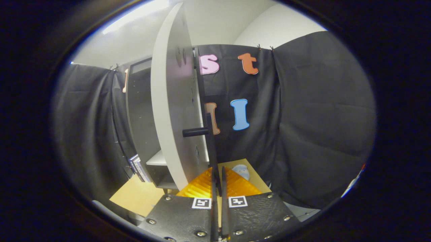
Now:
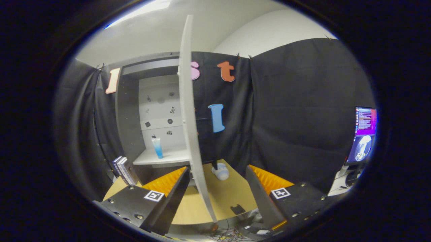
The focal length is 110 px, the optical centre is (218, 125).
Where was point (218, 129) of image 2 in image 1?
[241, 126]
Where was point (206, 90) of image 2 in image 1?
[228, 84]
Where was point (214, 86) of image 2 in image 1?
[236, 80]
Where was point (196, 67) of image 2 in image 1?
[215, 60]
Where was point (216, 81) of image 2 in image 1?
[238, 74]
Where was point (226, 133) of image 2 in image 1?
[251, 131]
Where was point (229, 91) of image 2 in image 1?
[254, 85]
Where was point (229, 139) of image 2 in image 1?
[254, 138]
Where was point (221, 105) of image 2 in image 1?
[244, 100]
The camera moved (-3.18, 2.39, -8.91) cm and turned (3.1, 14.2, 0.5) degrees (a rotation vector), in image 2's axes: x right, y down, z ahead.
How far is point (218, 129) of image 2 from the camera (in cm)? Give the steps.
Match in image 1: (241, 126)
Lens distortion: small
Without the rotation = (241, 126) rotated by (-3.1, -14.2, -0.5) degrees = (213, 132)
Disparity in x = 213 - 218 = -5 px, too small to triangulate
Estimated depth ≈ 113.7 cm
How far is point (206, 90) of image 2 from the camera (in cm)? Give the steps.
Match in image 1: (228, 84)
Lens distortion: too large to triangulate
Estimated depth ≈ 101.7 cm
